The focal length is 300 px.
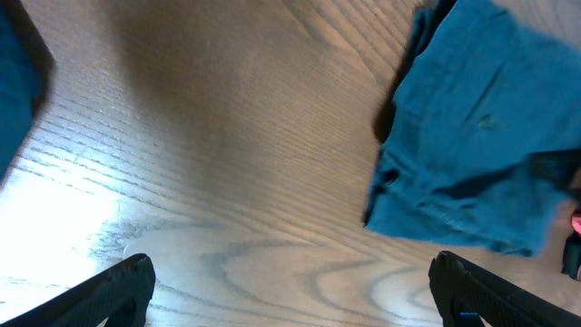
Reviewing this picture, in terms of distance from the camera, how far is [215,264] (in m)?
0.27

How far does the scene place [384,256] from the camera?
1.222ft

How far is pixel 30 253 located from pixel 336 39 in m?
0.29

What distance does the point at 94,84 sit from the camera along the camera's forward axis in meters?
0.19

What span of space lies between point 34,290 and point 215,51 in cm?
21.5

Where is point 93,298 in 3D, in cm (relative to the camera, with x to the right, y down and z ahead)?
(-4.6, 3.1, 6.7)

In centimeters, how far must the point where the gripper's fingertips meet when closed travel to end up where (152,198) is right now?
17.1

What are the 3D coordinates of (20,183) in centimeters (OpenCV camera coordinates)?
(-17.6, 1.3, 18.9)

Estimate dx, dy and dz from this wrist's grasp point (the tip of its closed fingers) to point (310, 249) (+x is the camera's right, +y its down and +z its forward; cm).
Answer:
(2.0, 5.7, 21.8)

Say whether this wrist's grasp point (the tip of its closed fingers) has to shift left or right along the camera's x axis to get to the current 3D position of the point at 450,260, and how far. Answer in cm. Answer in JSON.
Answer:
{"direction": "right", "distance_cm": 4.7}

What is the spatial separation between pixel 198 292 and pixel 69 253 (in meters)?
0.11

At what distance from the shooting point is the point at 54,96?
18.6cm

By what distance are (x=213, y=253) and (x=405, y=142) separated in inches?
9.43

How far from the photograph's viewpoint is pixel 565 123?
1.591ft

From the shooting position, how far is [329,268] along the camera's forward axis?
33.3cm

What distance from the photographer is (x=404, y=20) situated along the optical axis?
0.30m

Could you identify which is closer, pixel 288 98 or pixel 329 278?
pixel 288 98

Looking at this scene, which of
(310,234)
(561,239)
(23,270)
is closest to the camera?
(23,270)

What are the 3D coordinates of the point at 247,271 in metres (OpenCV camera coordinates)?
(-0.044, 0.103, 0.283)

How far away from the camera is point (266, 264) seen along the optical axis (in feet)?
0.96

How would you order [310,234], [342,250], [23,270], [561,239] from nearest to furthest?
[23,270]
[310,234]
[342,250]
[561,239]

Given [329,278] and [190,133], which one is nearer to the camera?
[190,133]

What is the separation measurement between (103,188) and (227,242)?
109 millimetres

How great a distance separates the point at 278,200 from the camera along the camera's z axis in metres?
0.28

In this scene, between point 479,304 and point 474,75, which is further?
point 474,75

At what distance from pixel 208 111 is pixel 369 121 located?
167 millimetres

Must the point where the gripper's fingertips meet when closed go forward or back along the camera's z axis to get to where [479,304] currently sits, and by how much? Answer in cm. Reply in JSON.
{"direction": "back", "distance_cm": 2.3}
